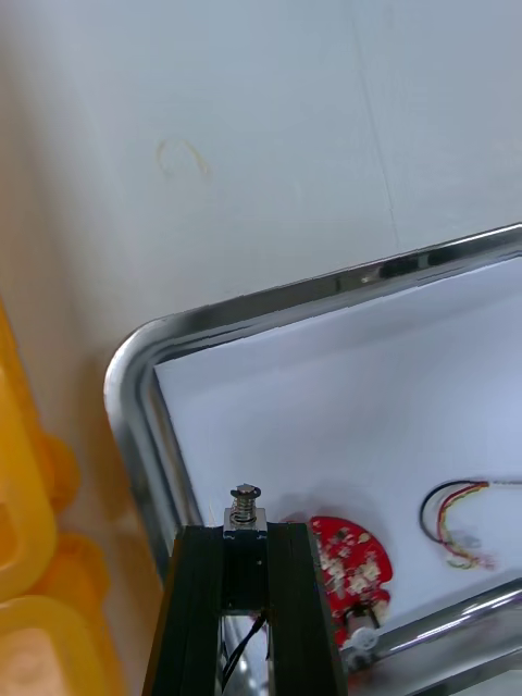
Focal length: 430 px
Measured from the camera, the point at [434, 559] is 27.5 centimeters away.
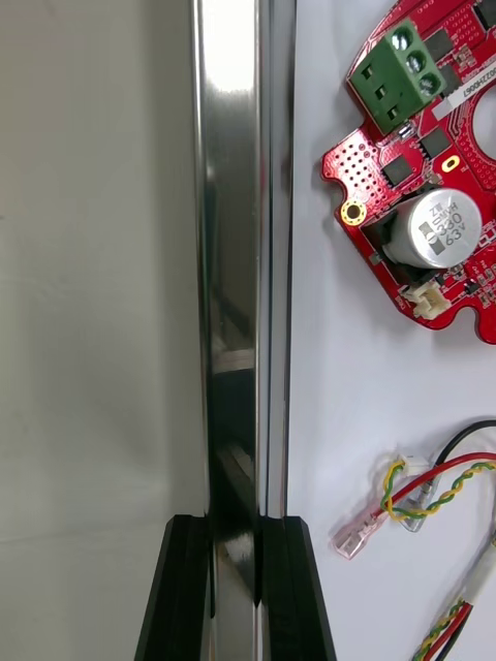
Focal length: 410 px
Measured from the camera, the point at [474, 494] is 13.2 centimeters away.
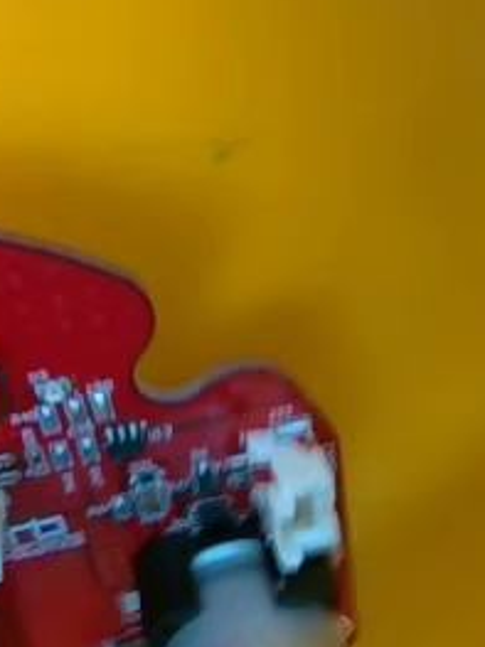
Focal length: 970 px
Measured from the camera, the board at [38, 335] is 7.1 centimeters away.
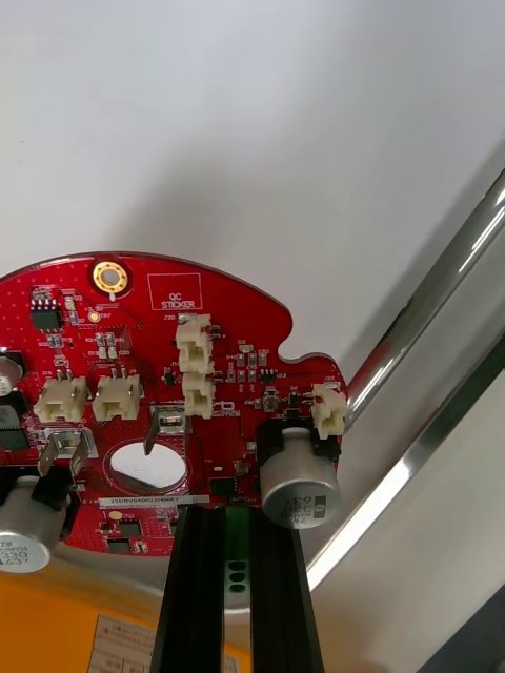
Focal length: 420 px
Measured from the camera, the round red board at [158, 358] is 8.7 centimeters away.
